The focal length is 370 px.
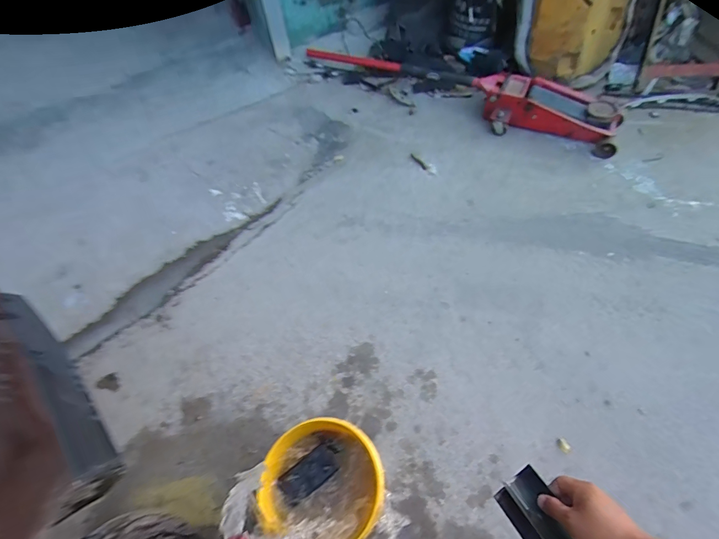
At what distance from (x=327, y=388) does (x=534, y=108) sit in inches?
53.86

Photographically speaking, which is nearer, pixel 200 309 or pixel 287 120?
pixel 200 309

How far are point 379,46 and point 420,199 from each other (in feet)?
3.309

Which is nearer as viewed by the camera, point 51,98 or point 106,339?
point 106,339

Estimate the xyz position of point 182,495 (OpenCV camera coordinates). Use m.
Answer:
(-0.489, 0.627, 1.015)

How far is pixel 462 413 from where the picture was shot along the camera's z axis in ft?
3.462

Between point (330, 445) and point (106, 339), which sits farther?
point (106, 339)

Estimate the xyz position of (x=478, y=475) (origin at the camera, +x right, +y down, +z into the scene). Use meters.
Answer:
(0.317, 0.548, 0.973)

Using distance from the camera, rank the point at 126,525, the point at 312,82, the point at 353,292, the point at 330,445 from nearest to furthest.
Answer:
1. the point at 126,525
2. the point at 330,445
3. the point at 353,292
4. the point at 312,82

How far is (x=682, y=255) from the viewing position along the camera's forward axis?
128.7 centimetres

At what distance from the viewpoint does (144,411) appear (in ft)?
3.663

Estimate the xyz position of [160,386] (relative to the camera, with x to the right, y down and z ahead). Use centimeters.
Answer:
(-62.8, 36.9, 115.5)

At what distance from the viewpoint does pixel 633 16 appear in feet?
5.676

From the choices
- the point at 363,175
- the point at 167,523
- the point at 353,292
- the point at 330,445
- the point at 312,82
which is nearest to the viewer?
the point at 167,523

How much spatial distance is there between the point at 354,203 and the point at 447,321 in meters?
0.601

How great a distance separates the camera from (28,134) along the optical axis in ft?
5.569

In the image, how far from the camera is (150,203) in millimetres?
1569

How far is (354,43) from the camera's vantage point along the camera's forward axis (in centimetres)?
192.8

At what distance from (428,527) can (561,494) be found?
1.828 ft

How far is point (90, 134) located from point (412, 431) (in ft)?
6.169

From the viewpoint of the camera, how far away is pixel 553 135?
1.515 m

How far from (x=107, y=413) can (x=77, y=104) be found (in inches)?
61.85

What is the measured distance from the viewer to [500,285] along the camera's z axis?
1.223 metres
